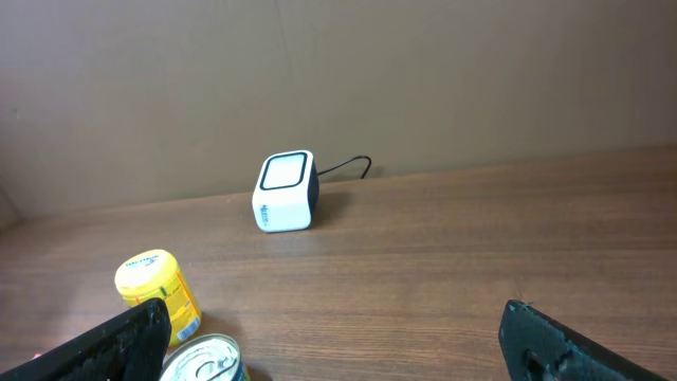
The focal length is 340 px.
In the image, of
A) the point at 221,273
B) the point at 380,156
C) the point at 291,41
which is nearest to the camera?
the point at 221,273

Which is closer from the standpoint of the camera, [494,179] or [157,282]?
[157,282]

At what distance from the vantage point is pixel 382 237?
0.463m

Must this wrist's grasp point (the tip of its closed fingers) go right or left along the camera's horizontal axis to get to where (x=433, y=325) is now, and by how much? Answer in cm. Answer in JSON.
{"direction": "right", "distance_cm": 9.1}

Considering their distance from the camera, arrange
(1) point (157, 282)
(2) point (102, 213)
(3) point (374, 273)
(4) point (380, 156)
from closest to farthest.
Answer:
(1) point (157, 282) → (3) point (374, 273) → (4) point (380, 156) → (2) point (102, 213)

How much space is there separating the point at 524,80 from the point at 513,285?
0.352m

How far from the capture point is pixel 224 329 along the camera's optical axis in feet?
1.209

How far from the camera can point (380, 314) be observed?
0.342 meters

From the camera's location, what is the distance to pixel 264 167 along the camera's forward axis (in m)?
0.573

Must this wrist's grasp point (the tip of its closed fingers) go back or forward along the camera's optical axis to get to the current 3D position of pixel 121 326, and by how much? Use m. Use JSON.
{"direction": "back", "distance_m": 0.020}

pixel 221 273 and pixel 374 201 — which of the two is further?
pixel 374 201

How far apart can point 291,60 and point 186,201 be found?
38.1cm

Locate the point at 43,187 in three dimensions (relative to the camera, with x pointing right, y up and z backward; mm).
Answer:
(-719, 3, -838)

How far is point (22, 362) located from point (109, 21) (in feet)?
1.851

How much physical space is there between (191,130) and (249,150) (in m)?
0.126

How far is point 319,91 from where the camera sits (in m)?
0.610

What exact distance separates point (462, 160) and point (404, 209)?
0.576ft

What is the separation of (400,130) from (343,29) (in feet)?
0.641

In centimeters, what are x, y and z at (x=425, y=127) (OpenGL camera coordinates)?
(15.8, 10.8, -60.0)

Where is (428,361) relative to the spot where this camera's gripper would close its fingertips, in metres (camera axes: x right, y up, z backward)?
(0.078, -0.108, -0.189)

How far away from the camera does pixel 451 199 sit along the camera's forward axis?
51.5 cm

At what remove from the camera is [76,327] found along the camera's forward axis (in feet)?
1.400

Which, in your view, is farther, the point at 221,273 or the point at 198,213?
the point at 198,213

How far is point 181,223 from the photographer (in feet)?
2.115

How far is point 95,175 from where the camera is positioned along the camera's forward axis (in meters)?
0.793

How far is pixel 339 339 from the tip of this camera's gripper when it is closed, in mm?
254

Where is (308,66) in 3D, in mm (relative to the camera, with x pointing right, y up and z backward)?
(-47, 213, -595)
